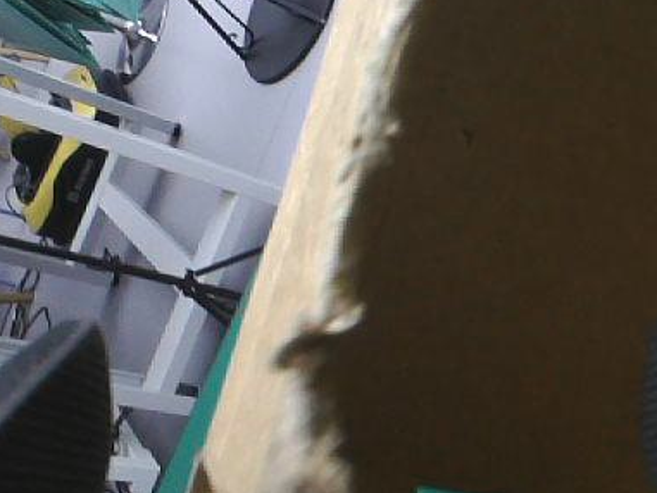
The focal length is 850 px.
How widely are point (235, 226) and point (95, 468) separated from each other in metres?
2.138

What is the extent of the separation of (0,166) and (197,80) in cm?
183.9

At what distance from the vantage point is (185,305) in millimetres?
2221

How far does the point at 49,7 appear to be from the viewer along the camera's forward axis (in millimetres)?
2041

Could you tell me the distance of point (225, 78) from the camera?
283.1 centimetres

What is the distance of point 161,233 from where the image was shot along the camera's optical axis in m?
2.577

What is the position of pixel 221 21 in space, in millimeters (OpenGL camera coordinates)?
(-370, 777, -2905)

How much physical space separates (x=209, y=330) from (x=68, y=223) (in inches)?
54.45

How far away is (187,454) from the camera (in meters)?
0.621

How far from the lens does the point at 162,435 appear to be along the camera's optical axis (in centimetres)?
228.7

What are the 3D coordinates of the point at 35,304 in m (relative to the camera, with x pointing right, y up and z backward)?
(-1.240, -0.237, -3.765)

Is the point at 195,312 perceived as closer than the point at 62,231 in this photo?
Yes

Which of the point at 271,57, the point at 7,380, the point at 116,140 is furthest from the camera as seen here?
the point at 271,57

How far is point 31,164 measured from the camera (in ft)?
11.787

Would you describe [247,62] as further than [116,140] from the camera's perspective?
Yes

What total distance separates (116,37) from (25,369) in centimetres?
374.5

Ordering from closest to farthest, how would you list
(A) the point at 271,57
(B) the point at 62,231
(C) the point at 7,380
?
(C) the point at 7,380, (A) the point at 271,57, (B) the point at 62,231

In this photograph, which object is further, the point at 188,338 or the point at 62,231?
the point at 62,231

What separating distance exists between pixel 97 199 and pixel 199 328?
3.694 feet

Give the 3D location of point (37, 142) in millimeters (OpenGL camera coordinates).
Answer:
(-1209, 439, -3607)

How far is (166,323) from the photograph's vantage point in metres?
2.663

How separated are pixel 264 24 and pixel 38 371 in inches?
104.49

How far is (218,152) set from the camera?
8.959 feet
